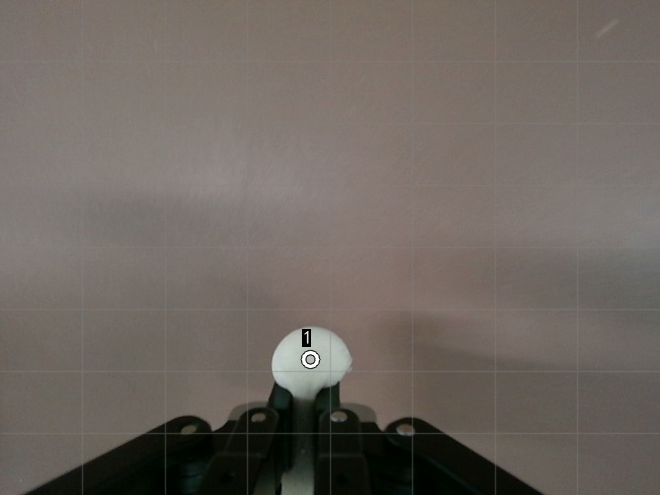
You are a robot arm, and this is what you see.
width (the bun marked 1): 1.0 inches
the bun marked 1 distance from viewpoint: 5.6 inches
